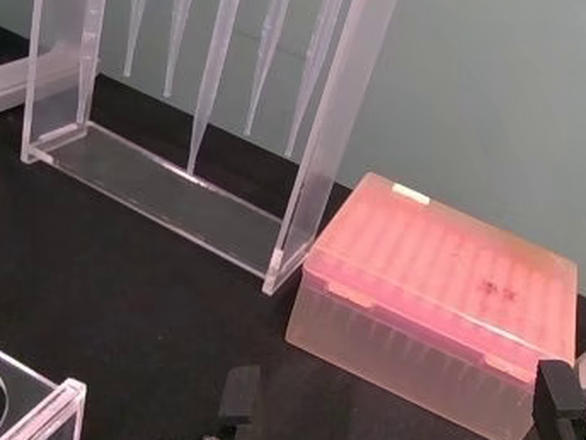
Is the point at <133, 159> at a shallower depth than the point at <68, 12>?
no
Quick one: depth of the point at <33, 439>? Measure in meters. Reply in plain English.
Looks like 0.157m.
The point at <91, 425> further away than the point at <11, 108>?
no
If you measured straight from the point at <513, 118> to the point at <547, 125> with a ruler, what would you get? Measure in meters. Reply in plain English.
Somewhere around 0.034m.
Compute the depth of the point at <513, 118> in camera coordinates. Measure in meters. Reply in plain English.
Maybe 0.650m.
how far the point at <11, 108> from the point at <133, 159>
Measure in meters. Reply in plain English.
I get 0.085m.
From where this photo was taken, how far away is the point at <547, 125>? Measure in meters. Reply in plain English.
Its depth is about 0.638m.
